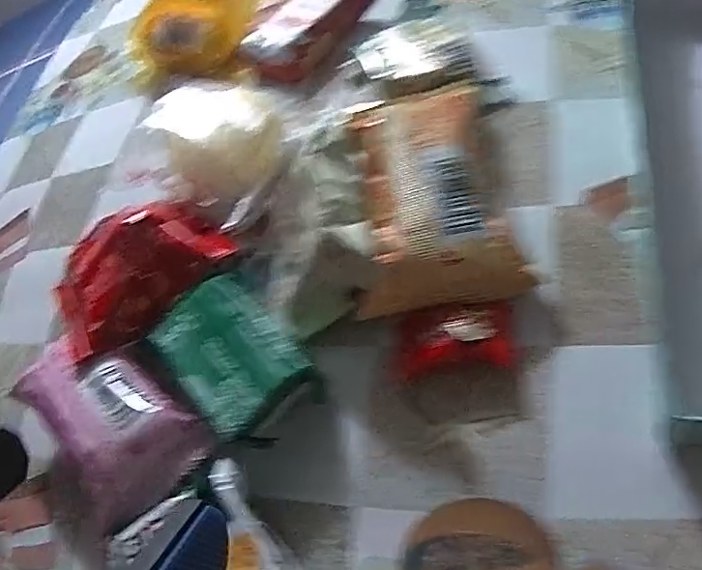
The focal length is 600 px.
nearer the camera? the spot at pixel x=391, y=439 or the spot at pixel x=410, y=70 The spot at pixel x=391, y=439
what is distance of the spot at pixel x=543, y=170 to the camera Approximately 23.7 centimeters
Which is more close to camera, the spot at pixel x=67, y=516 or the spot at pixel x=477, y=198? The spot at pixel x=477, y=198
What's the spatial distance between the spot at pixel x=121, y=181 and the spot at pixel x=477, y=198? Approximately 23.3 centimeters
